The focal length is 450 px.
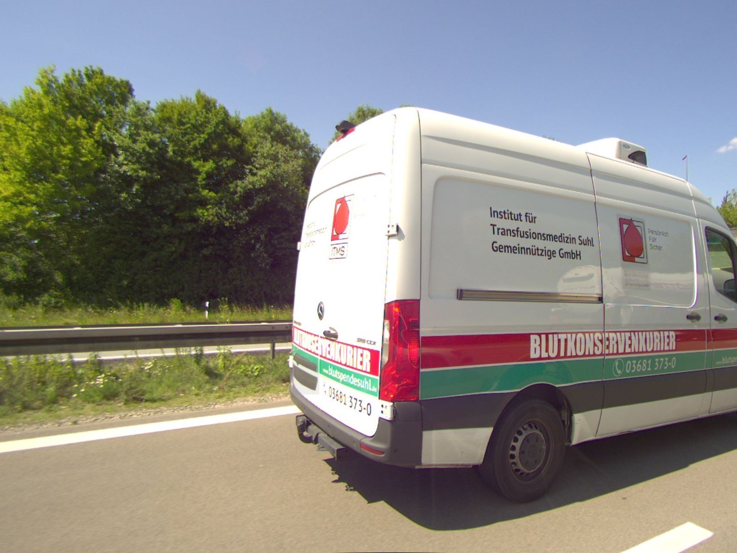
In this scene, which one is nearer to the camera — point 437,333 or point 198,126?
point 198,126

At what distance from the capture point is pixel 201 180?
27.8 metres

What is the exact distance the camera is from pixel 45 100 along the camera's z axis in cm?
194

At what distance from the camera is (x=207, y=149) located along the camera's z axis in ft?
7.28

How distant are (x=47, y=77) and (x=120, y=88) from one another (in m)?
0.26

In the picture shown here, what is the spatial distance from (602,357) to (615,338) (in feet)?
0.81

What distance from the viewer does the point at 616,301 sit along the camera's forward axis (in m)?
3.55

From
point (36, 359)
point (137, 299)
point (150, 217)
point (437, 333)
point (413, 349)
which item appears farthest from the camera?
point (150, 217)

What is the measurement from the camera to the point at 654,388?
11.7ft

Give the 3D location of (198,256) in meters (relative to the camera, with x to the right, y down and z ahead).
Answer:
(-10.26, -1.15, 28.16)

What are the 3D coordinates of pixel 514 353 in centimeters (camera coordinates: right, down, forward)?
(96, 48, 293)

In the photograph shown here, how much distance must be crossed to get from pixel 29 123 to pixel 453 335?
234 centimetres

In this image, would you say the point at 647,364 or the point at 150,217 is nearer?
the point at 647,364

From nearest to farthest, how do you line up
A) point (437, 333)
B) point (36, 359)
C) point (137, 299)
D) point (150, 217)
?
point (437, 333)
point (36, 359)
point (137, 299)
point (150, 217)

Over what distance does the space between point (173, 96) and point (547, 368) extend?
2789mm

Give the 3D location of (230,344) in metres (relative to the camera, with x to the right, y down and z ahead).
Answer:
(-0.67, 0.32, 2.23)

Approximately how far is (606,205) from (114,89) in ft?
11.4

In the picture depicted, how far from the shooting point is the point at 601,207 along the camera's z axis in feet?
11.8

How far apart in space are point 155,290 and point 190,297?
1.87 meters

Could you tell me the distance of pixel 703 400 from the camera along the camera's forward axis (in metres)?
4.06

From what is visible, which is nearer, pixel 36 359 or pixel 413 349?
pixel 413 349

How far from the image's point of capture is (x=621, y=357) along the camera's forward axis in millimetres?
3597

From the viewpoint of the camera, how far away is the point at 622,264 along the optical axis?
355 centimetres
